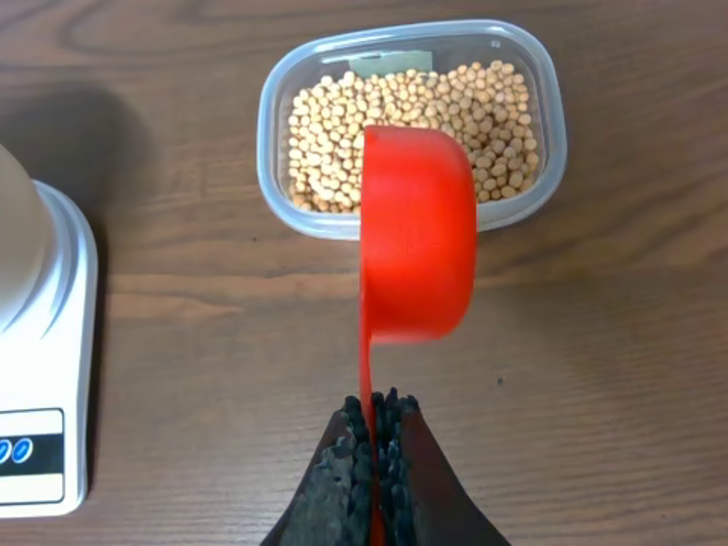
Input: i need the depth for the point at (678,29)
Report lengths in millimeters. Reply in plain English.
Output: The range from the camera to the point at (678,29) is 330 millimeters.
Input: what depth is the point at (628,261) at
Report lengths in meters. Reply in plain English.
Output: From the viewpoint of this photo, the point at (628,261) is 0.294 meters away.
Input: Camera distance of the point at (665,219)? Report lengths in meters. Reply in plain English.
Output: Relative to the camera, the point at (665,219) sits at a depth of 0.298 meters.
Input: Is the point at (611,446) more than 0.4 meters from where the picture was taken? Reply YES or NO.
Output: NO
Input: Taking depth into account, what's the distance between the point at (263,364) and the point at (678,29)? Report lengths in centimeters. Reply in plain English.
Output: The 3D distance between the point at (263,364) and the point at (678,29) comes to 35.5 centimeters.
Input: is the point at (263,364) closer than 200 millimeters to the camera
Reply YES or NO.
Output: NO
